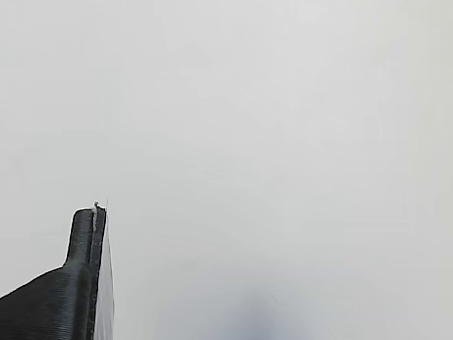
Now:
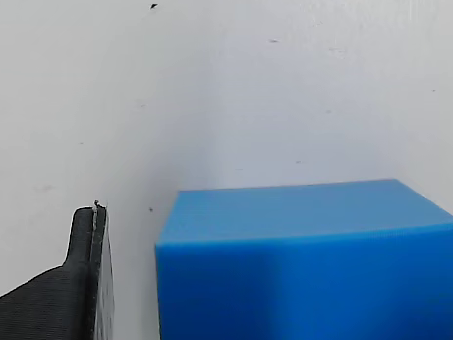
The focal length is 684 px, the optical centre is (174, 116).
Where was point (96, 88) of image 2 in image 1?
[142, 308]
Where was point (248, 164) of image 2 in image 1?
out of view
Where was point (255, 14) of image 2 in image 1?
[238, 276]
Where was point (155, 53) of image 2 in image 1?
[179, 292]
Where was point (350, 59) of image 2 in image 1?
[289, 304]
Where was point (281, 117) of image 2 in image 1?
[246, 333]
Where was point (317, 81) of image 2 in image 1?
[269, 315]
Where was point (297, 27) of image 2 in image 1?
[261, 284]
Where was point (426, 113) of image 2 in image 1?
[331, 335]
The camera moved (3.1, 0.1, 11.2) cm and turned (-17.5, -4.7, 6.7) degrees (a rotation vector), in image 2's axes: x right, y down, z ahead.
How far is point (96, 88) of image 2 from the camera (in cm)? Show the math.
Match in image 1: (142, 308)
Lens distortion: too large to triangulate
Estimated depth ≈ 15.3 cm
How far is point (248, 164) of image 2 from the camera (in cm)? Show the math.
Match in image 1: out of view, so can't triangulate
Estimated depth ≈ 15.2 cm
